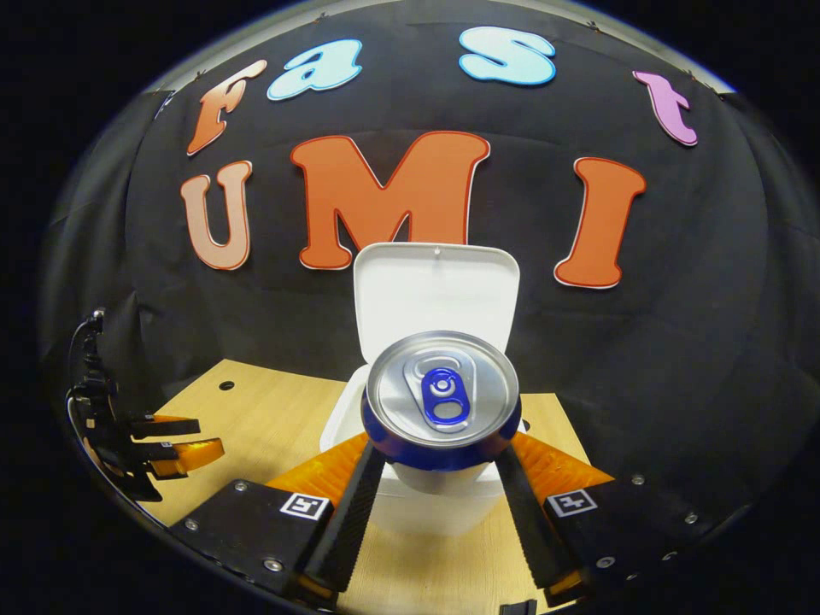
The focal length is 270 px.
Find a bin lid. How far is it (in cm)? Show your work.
Position in the image: (434, 287)
Opposite edges: (355, 304), (516, 292)
Size in pixels = sqrt((516 - 355)^2 + (304 - 292)^2) = 161 px
Actual size ≈ 18.5 cm
Distance = focal length * actual size / size in pixels = 270 * 18.5 / 161 = 31.0 cm
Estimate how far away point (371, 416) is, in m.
0.090
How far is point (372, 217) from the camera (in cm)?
42.8
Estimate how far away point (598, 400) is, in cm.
64.8
